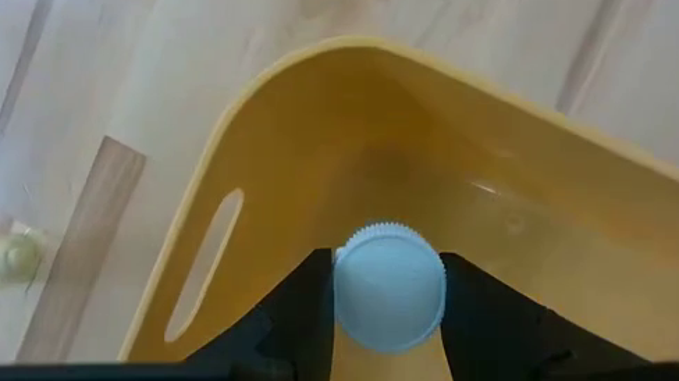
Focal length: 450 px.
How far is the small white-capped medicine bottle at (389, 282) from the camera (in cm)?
9.4
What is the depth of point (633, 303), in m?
0.166
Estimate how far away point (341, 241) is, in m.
0.176
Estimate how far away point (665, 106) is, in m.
0.162
